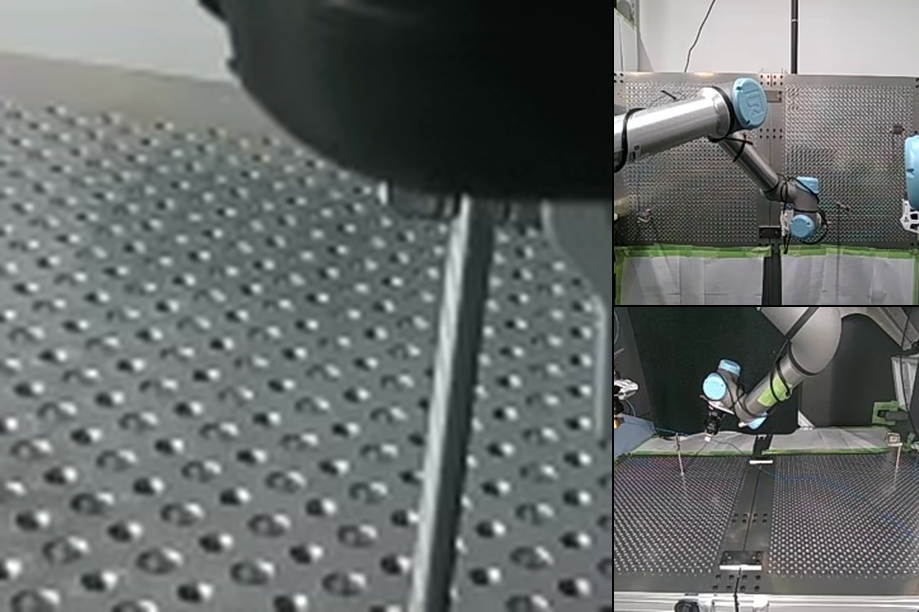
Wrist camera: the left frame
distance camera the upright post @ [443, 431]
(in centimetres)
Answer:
Approx. 28.4 cm
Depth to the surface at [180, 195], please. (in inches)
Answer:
Approx. 22.1 in
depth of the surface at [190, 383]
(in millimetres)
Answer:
Approx. 435 mm
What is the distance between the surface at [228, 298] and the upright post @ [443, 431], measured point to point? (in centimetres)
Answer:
Approx. 21.0 cm
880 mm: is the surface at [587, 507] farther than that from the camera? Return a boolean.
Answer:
False
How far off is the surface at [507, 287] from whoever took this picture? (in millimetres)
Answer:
Approx. 512 mm
